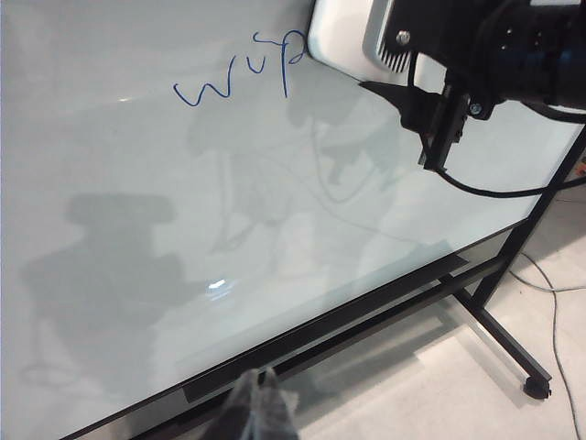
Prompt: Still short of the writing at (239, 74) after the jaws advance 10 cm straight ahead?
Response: yes

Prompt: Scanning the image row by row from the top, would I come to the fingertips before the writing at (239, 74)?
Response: no

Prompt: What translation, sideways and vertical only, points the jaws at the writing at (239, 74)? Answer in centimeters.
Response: 4.6 cm left; 1.7 cm up

